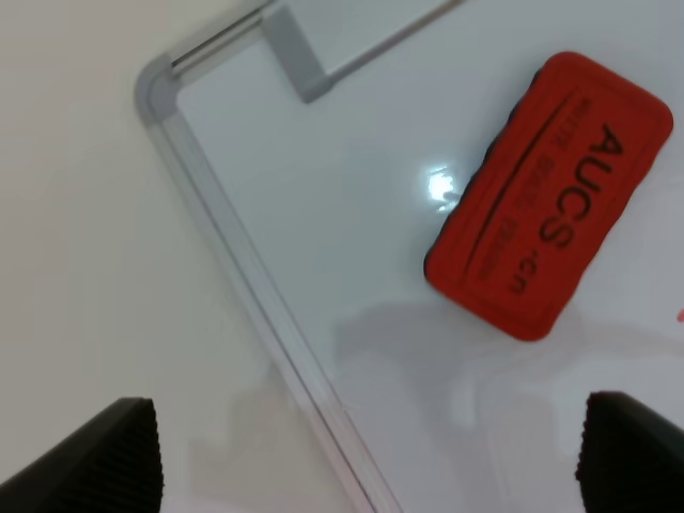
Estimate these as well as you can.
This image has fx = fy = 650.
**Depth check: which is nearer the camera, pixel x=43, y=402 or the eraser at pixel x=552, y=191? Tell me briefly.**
It looks like the eraser at pixel x=552, y=191 is nearer.

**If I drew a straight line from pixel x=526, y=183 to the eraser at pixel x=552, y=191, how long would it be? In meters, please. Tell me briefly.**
Around 0.01 m.

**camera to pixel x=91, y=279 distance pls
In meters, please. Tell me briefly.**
I'd estimate 0.28 m.

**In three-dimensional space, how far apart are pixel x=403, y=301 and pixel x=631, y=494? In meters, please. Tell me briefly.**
Roughly 0.17 m.

